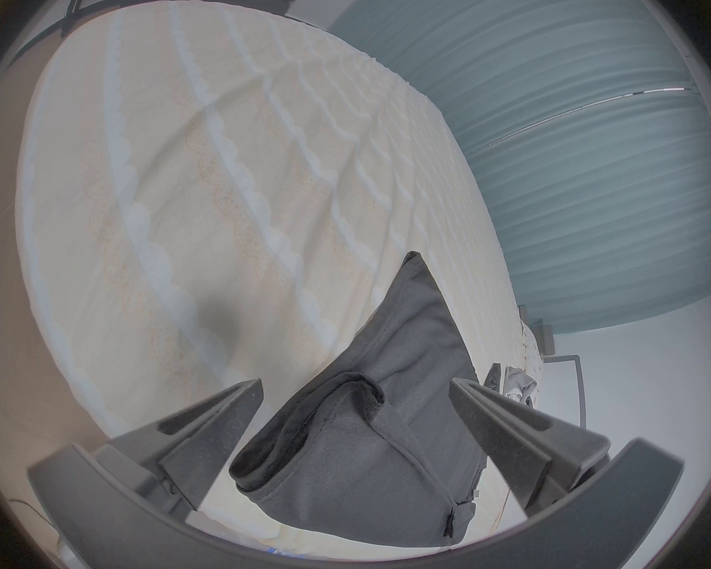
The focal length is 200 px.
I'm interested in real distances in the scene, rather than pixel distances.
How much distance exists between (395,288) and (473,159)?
4.931 ft

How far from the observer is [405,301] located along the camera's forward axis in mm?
219

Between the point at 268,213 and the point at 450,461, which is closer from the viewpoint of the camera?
the point at 268,213

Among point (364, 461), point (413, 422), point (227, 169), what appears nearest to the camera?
point (227, 169)

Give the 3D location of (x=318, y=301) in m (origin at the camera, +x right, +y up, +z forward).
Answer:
(-0.029, -0.013, 0.156)

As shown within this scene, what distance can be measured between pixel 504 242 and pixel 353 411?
1712 mm

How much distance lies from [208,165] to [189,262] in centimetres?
7.0

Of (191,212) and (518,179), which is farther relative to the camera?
(518,179)

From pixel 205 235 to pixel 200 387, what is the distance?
8.9 cm

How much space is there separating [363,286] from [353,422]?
116mm

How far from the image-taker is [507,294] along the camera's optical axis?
0.91m

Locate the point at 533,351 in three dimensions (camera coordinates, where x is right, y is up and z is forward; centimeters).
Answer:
(117.6, -44.5, 105.0)

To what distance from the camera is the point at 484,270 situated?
577mm

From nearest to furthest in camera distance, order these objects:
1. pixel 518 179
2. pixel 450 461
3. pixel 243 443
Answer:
pixel 243 443 → pixel 450 461 → pixel 518 179

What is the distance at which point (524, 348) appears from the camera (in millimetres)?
1073

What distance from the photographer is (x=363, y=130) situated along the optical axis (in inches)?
9.76

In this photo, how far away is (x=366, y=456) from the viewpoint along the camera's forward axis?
0.464 ft

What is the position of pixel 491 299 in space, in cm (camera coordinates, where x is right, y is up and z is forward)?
(43.3, -4.8, 58.1)

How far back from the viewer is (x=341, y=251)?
182 millimetres

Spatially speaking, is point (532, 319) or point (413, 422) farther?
point (532, 319)

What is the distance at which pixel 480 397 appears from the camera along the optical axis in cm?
6.8

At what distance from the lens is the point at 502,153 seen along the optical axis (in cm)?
103.3

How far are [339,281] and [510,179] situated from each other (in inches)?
62.51
